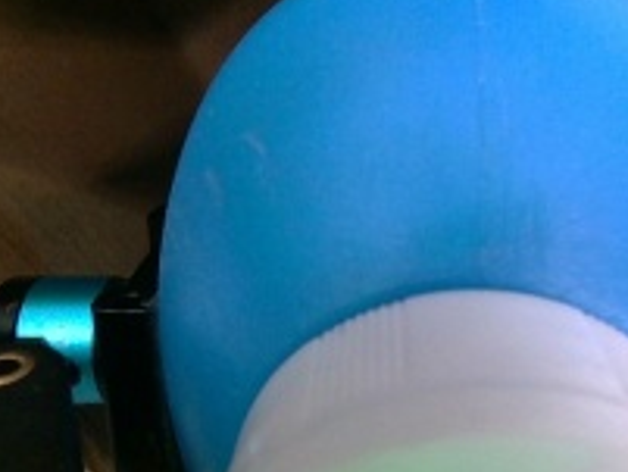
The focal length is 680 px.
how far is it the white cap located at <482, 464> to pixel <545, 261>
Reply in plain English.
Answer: From the white cap located at <482, 464> to pixel <545, 261> it is 2.6cm.
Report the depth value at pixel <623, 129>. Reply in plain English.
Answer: The distance between the lens and pixel <623, 129> is 6.8cm.
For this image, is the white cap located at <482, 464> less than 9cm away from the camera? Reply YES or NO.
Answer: YES
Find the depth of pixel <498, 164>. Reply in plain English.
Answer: The photo places pixel <498, 164> at a depth of 6.7cm.
